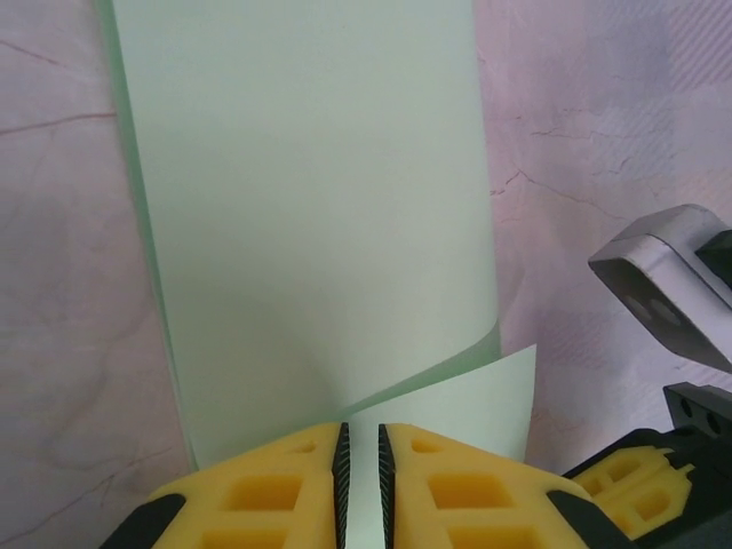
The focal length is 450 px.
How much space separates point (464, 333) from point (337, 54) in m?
0.080

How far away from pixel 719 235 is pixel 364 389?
9.6cm

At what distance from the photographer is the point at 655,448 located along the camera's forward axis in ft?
0.447

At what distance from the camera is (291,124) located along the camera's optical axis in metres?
0.090

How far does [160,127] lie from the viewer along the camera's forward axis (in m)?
0.073

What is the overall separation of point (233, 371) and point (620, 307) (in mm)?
194

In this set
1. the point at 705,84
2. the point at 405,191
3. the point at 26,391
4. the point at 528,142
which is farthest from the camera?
the point at 705,84

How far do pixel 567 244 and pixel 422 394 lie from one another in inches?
3.72

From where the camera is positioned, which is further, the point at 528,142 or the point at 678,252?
the point at 528,142

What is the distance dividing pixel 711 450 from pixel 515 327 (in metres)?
0.060

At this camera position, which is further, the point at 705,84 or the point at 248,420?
the point at 705,84

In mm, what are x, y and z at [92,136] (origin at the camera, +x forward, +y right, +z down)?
(67, -40, -21)

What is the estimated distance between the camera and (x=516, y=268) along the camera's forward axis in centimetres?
14.7

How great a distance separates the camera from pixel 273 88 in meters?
0.087

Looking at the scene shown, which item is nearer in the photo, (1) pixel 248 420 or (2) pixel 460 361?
(1) pixel 248 420

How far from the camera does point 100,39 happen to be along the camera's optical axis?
67 mm

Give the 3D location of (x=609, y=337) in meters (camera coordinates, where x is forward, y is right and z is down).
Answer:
(0.202, 0.113, 0.028)

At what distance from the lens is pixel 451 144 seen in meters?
0.123

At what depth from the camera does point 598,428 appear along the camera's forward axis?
19.5cm

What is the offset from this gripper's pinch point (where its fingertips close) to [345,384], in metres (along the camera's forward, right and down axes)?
(0.007, -0.004, -0.011)

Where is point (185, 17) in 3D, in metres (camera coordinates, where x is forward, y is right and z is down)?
(0.075, -0.029, -0.044)

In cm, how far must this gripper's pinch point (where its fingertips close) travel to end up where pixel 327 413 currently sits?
1.0

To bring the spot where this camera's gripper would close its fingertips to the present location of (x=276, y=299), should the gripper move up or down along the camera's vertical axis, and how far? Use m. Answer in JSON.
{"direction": "up", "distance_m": 0.031}

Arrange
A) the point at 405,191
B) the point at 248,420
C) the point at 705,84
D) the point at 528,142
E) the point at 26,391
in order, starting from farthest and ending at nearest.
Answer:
1. the point at 705,84
2. the point at 528,142
3. the point at 405,191
4. the point at 248,420
5. the point at 26,391

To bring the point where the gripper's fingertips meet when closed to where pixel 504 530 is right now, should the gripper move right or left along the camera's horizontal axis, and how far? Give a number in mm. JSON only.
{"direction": "right", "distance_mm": 18}

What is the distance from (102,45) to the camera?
0.067 m

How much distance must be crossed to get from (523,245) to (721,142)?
0.315 meters
